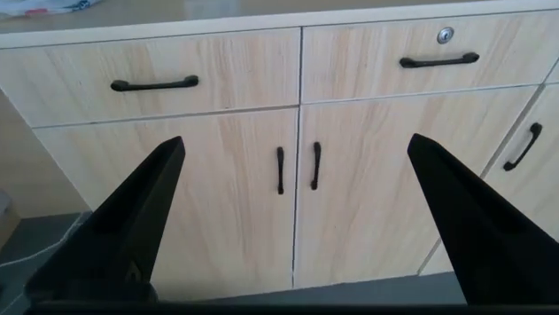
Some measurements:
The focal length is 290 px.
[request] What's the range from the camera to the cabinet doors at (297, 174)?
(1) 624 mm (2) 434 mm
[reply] 1
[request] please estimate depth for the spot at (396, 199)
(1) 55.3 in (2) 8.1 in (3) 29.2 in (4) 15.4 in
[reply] 3
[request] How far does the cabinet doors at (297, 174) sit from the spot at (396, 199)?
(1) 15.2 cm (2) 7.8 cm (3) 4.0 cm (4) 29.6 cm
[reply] 4
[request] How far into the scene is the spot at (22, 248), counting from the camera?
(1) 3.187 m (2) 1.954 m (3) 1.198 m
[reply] 3
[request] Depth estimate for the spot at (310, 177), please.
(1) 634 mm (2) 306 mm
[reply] 1
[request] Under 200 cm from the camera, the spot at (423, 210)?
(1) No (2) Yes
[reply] 2
